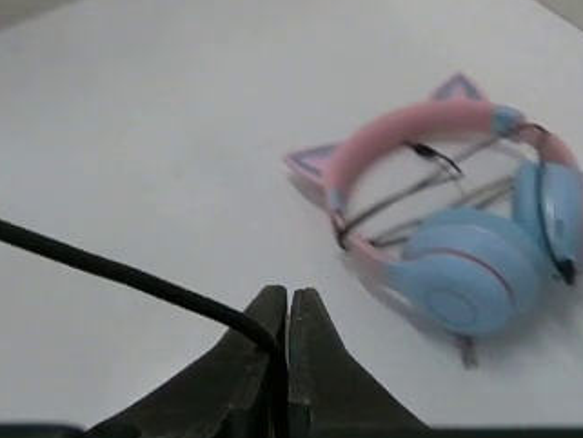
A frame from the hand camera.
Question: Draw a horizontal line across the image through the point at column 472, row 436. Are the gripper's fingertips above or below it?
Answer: above

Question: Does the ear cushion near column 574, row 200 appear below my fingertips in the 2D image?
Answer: no

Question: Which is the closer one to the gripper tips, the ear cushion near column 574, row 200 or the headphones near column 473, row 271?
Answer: headphones

